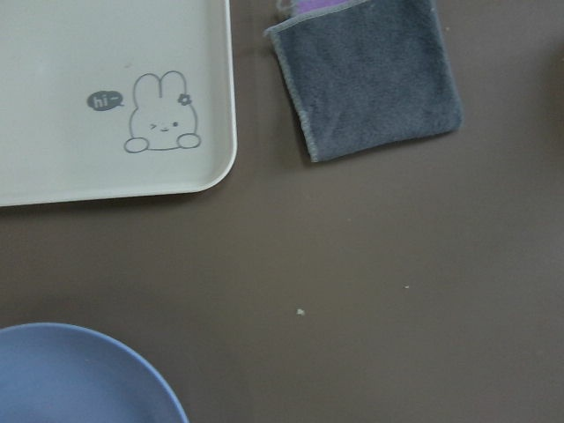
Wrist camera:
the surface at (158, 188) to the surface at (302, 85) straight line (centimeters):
14
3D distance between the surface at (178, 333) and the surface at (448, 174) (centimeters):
25
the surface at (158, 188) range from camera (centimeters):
32
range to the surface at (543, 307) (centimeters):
31
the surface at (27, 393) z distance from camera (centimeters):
31
